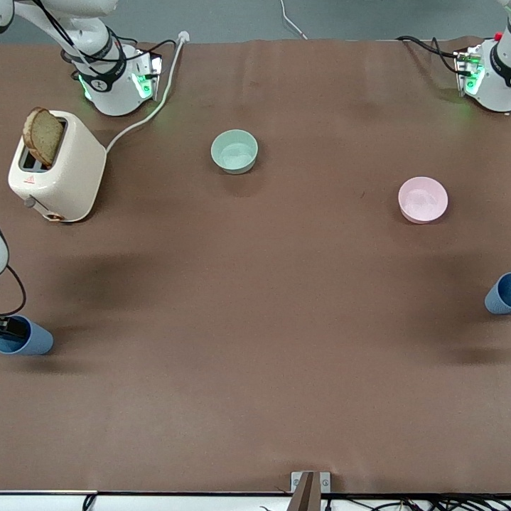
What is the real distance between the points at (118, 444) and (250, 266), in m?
0.482
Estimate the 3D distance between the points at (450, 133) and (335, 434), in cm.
82.4
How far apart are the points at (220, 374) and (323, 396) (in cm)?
23.5
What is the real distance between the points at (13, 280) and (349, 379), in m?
0.842
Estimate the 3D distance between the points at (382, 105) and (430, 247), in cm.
43.4
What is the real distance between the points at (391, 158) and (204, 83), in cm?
57.5
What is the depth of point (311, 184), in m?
1.215
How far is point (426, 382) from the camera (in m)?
1.030
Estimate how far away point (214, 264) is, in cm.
114.5
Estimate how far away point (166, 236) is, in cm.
117.4
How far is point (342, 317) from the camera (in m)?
1.087
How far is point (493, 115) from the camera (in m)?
1.269
